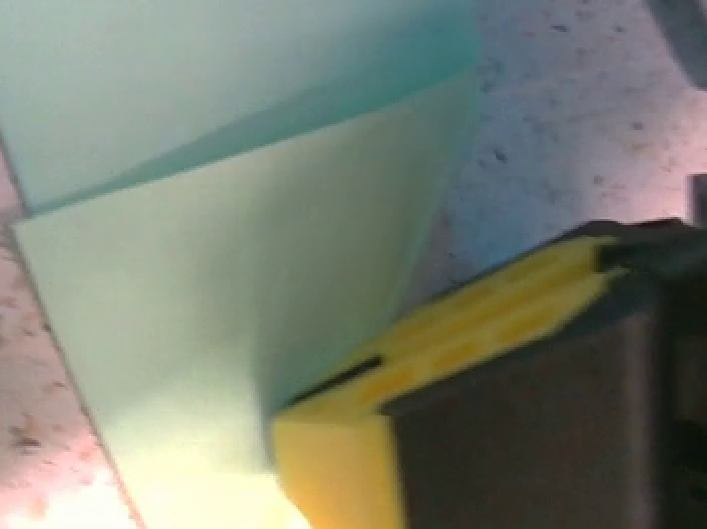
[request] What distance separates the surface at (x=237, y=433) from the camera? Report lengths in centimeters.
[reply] 13.5 cm
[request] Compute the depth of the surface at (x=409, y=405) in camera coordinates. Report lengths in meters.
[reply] 0.099 m
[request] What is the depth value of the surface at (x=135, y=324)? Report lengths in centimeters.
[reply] 12.3 cm
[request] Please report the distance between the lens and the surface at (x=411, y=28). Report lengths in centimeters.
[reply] 15.5 cm
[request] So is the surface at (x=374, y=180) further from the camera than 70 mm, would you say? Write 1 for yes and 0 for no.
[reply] 1
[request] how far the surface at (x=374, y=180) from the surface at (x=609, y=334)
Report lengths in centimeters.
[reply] 7.0 cm
